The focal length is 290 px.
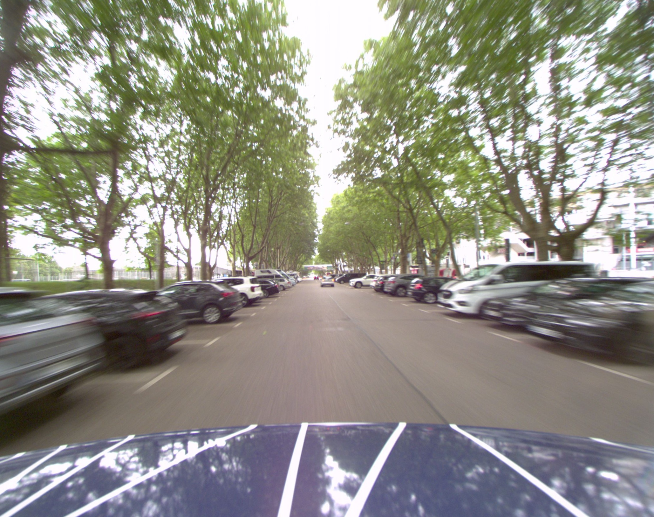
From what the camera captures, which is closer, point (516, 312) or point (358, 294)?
point (516, 312)

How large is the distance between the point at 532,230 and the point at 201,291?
14774mm

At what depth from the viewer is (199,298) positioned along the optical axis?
9530 mm

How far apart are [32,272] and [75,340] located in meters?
17.9

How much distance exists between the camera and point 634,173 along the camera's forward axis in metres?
24.0

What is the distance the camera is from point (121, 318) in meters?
4.67

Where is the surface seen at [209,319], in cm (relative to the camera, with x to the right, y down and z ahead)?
(-404, 208, 947)

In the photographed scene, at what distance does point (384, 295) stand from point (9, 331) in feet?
65.0

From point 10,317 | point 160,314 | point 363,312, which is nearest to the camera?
point 10,317

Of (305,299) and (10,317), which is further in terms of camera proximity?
(305,299)

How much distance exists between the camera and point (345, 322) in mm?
9566

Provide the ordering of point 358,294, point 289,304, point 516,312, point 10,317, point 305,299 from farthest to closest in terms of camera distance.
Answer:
point 358,294 → point 305,299 → point 289,304 → point 516,312 → point 10,317

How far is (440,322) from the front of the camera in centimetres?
955

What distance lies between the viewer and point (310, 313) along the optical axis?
464 inches

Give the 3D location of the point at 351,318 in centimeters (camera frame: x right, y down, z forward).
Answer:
(83, 214, 1017)

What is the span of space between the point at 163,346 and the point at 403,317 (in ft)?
26.6

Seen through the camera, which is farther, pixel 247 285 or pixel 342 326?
pixel 247 285

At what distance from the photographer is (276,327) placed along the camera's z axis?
9.25m

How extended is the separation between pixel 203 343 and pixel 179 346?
4.99 ft

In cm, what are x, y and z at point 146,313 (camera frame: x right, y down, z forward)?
(-337, 104, 510)

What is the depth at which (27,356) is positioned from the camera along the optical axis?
2.71 meters

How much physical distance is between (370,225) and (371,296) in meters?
18.7

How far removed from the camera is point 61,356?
3.06 metres
